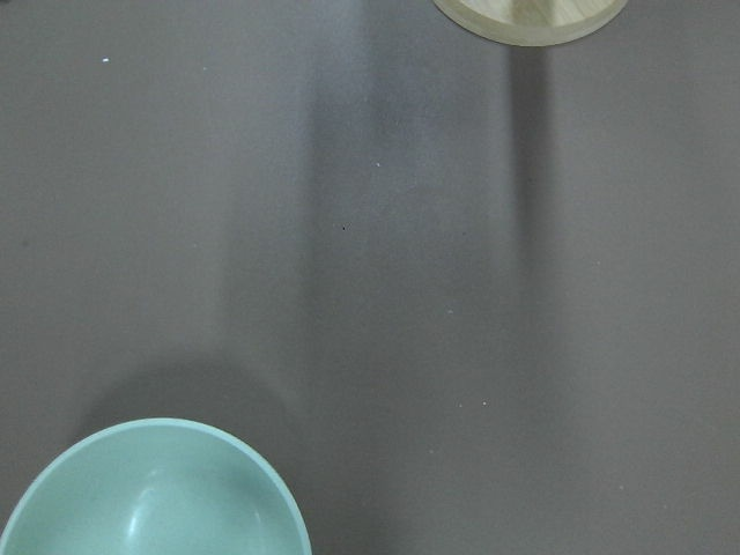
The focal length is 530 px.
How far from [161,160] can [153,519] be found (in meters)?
0.200

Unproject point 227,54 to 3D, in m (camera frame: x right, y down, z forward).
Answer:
(-0.090, -0.137, 0.332)

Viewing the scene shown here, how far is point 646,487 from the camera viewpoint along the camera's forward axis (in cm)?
28.4

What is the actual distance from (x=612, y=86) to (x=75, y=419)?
0.367m

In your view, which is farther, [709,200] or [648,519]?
[709,200]

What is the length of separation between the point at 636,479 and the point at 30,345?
339 millimetres

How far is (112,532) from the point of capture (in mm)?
271

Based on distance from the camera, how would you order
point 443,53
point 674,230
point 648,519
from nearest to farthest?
point 648,519 → point 674,230 → point 443,53

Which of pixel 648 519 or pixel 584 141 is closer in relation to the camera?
pixel 648 519

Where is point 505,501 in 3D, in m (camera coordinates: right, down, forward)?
(0.071, 0.119, 0.283)

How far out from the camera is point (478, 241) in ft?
1.016

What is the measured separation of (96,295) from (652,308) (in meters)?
0.315

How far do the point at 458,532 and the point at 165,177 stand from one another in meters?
0.258

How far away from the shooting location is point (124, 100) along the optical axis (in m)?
0.326

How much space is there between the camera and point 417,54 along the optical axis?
332mm

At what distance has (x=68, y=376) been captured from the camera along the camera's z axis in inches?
11.61

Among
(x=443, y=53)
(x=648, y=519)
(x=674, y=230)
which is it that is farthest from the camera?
(x=443, y=53)

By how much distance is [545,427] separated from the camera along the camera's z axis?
29.0 centimetres

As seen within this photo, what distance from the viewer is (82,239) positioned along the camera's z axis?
309 mm

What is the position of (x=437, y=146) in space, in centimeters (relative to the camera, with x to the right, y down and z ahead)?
(4.0, -7.8, 32.1)

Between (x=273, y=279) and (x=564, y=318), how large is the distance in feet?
0.546

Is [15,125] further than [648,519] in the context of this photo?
Yes

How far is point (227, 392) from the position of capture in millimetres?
293
